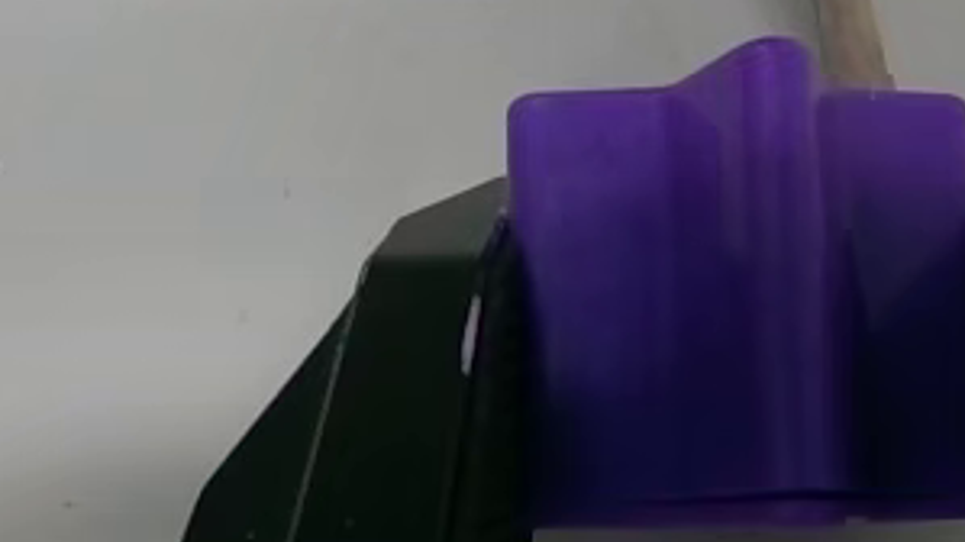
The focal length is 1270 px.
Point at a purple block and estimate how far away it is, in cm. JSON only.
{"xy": [747, 237], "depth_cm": 7.8}
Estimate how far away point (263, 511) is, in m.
0.064
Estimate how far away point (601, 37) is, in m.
0.108
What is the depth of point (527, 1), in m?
0.108
